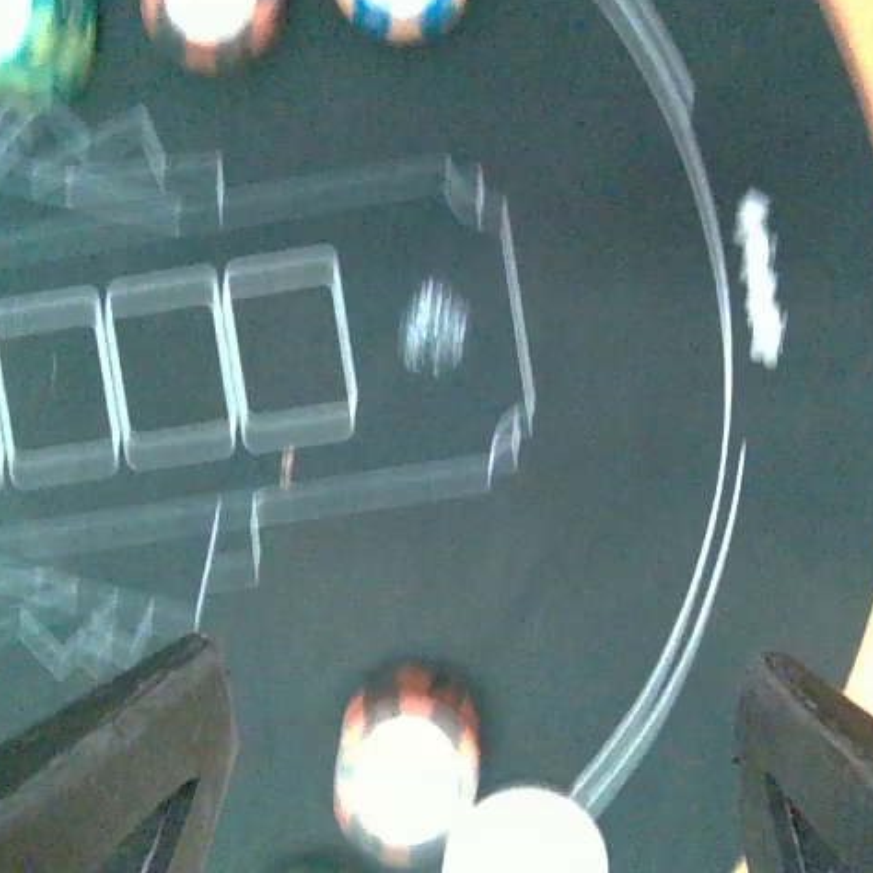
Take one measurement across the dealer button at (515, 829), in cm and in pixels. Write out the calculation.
Physical size: about 4.2 cm
Endpoints: (453, 829), (599, 829)
Size in the image = 599 - 453 = 146 px
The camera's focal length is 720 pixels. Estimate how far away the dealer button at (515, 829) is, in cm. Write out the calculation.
Distance from the camera = focal length * physical size / size in the image = 720 * 4.2 / 146 = 20.7 cm
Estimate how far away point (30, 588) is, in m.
0.210
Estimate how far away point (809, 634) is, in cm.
20.3
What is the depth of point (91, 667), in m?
0.210
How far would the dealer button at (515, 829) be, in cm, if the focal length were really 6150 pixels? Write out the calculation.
Distance from the camera = focal length * physical size / size in the image = 6150 * 4.2 / 146 = 176.9 cm
